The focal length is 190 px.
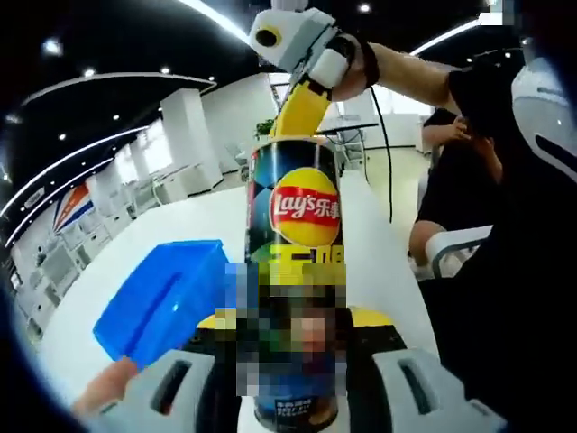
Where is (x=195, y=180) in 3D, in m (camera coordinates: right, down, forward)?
(-2.140, -0.823, 3.609)

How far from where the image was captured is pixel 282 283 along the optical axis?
0.079 meters

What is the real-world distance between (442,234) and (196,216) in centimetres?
74.6

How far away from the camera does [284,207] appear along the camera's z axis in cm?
8.2

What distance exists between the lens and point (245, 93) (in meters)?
3.889

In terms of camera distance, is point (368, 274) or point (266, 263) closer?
point (266, 263)

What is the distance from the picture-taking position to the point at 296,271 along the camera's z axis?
3.13 inches

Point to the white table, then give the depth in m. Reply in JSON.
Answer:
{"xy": [189, 221], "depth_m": 0.574}

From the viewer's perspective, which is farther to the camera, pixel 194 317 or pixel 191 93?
pixel 191 93

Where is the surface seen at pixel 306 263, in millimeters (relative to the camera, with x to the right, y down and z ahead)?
(5, 19, 80)

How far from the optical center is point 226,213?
0.550m

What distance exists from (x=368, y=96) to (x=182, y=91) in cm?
418.1

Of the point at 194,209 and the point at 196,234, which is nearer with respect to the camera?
the point at 196,234

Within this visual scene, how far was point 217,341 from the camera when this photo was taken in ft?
0.219

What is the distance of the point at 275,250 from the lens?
0.081 m

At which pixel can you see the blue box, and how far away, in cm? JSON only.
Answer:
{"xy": [162, 298], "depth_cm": 26.6}

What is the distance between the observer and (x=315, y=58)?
111mm

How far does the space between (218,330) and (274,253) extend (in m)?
0.048

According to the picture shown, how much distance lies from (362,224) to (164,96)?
5115 millimetres
